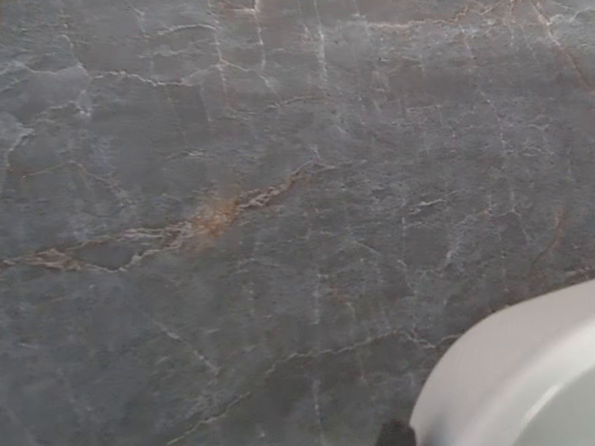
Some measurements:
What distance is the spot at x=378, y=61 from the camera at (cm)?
16.6 centimetres
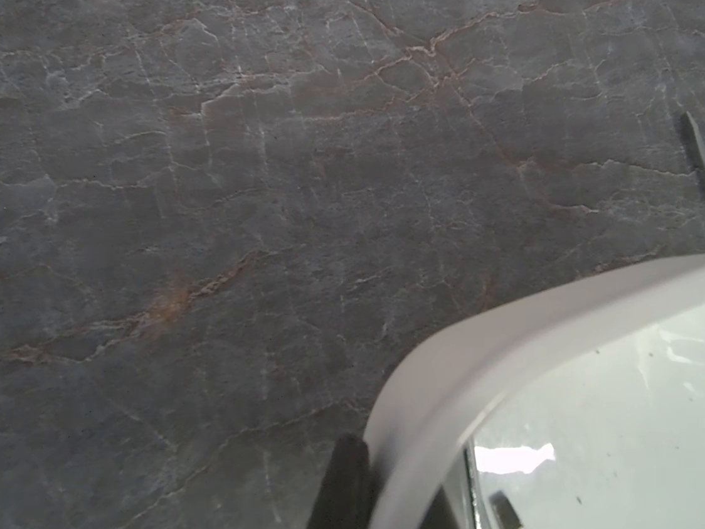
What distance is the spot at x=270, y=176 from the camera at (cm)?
17.0 centimetres
